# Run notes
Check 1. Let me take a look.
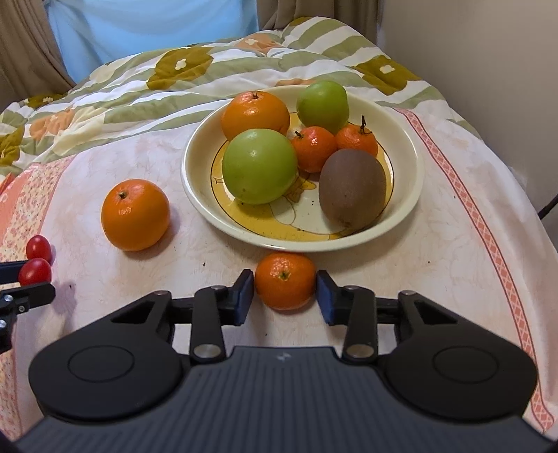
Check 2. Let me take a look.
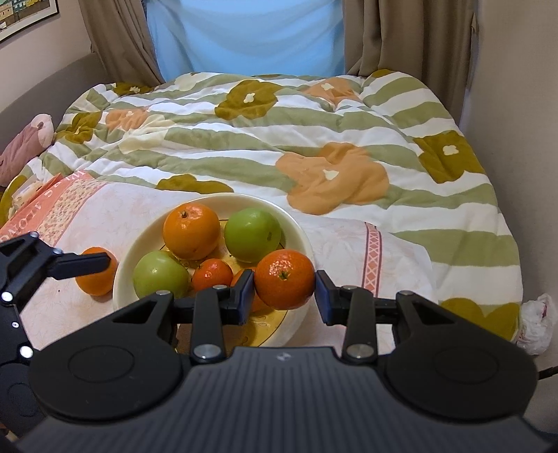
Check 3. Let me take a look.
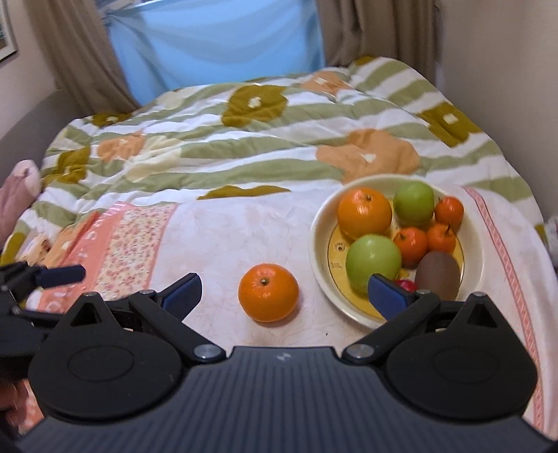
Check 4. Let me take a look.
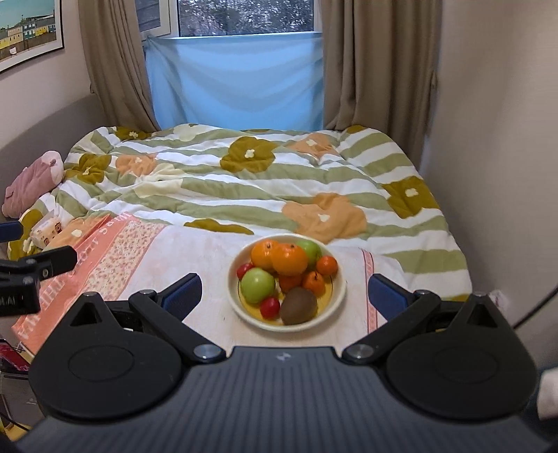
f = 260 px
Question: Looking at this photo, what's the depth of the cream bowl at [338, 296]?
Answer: Approximately 0.384m.

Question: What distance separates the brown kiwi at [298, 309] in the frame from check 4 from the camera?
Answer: The brown kiwi at [298, 309] in the frame from check 4 sits about 0.362m away.

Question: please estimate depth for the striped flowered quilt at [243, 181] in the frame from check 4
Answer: Somewhere near 0.989m.

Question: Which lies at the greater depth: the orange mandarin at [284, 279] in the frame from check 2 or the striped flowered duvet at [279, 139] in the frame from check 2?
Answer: That would be the striped flowered duvet.

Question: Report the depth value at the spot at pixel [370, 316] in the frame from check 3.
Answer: 0.217m from the camera.

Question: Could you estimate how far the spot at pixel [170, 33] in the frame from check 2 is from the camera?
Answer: It's about 1.175m away.

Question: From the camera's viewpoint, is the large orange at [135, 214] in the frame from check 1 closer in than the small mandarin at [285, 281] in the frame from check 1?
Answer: no

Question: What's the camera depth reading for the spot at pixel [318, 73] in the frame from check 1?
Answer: Approximately 0.661m.

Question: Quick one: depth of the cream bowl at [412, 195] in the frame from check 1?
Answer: Looks like 0.164m.

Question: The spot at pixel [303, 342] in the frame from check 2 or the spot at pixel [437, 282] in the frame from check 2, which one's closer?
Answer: The spot at pixel [303, 342] in the frame from check 2 is closer.

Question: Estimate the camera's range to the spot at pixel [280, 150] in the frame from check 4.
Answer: That's 1.069m.

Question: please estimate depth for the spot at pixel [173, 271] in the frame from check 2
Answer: I'd say 0.206m.

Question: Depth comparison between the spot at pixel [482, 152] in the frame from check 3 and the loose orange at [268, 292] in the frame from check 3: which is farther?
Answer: Probably the spot at pixel [482, 152] in the frame from check 3.

